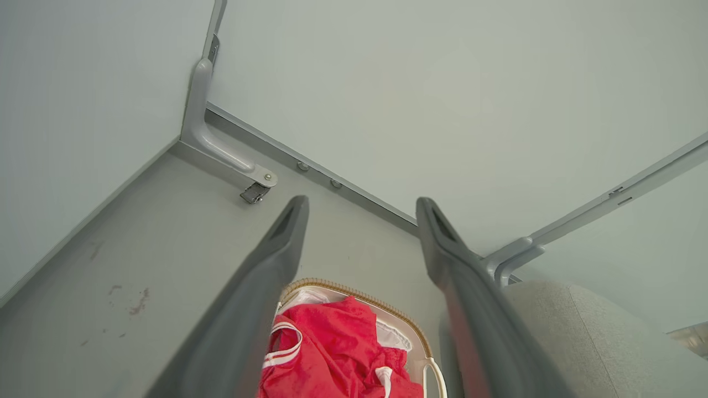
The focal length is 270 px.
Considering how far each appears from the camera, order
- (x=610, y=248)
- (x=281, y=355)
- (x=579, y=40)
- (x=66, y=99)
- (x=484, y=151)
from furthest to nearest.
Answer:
(x=610, y=248) → (x=484, y=151) → (x=579, y=40) → (x=281, y=355) → (x=66, y=99)

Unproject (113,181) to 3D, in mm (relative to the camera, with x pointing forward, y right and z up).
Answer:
(382, -353, 14)

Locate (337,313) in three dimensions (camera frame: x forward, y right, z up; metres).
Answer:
(0.418, -0.026, -0.190)

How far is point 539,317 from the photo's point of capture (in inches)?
20.15

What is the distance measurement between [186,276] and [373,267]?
424 millimetres

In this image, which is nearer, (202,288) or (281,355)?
(281,355)

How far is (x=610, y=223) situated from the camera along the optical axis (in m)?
0.726

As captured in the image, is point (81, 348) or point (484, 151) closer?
point (81, 348)

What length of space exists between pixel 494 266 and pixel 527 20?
69.8cm

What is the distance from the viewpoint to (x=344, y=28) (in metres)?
0.489

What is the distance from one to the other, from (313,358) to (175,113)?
17.72 inches

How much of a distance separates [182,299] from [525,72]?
0.735m

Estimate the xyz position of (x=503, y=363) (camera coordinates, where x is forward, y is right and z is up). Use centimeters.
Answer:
(5.3, 3.0, -3.5)

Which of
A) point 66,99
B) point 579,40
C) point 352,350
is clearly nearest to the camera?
point 66,99

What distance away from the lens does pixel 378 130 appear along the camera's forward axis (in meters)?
0.621

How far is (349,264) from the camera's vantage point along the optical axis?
67.1 centimetres

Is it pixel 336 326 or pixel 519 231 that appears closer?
pixel 336 326

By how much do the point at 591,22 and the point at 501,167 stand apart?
317 mm

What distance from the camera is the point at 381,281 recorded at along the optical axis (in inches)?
27.35

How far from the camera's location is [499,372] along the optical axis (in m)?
0.052

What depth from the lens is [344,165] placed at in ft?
2.289

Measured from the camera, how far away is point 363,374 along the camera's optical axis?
39.4 centimetres

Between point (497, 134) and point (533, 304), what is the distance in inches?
14.23
